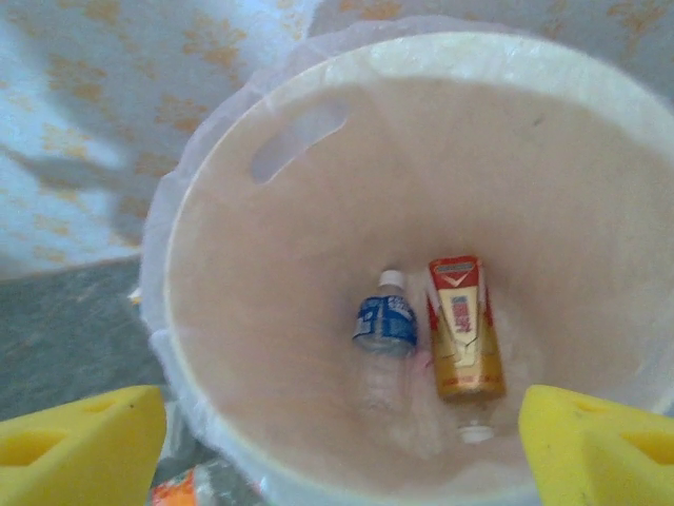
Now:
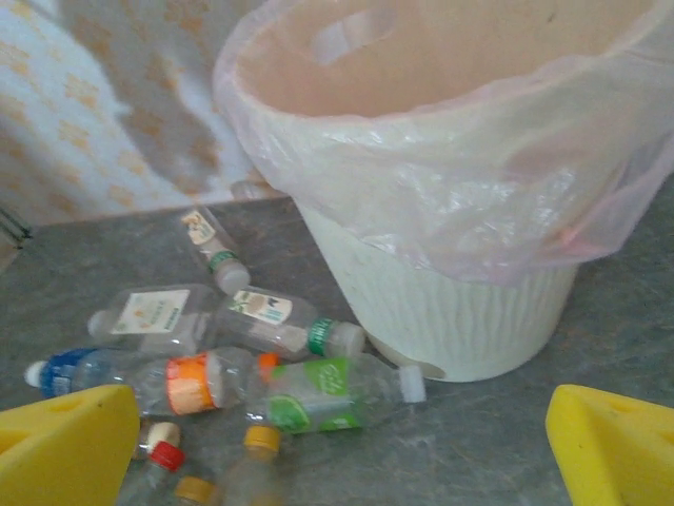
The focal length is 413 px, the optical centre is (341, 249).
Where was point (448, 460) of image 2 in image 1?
out of view
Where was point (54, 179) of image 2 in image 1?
out of view
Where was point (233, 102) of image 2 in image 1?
[174, 378]
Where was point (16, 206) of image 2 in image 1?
out of view
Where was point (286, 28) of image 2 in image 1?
[217, 183]
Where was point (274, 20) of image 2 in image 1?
[199, 180]
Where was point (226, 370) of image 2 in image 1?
[217, 493]
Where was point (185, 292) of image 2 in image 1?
hidden
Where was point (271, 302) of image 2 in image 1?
hidden
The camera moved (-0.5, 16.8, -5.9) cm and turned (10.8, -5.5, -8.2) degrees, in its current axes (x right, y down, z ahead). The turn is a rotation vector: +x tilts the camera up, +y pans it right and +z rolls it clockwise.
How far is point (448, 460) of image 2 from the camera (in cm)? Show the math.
Same point in image 1: out of view, so can't triangulate
Estimated depth ≈ 35.2 cm
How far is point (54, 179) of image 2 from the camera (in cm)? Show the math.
Same point in image 1: out of view, so can't triangulate
Estimated depth ≈ 73.5 cm
